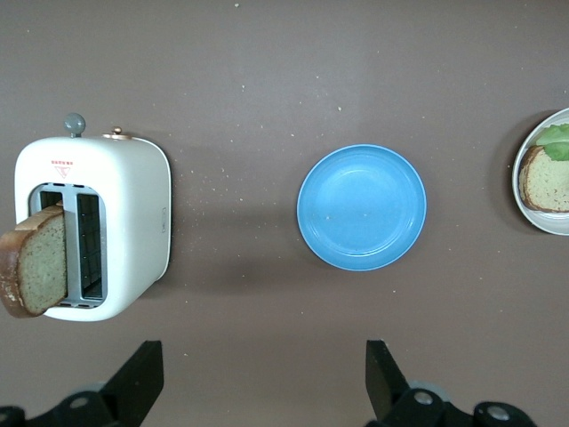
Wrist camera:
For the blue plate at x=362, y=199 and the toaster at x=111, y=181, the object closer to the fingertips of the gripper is the toaster.
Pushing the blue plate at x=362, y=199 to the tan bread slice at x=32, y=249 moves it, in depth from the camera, closer
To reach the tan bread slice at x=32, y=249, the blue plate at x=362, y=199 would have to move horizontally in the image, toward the left.
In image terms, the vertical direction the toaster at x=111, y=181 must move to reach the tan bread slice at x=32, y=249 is down.
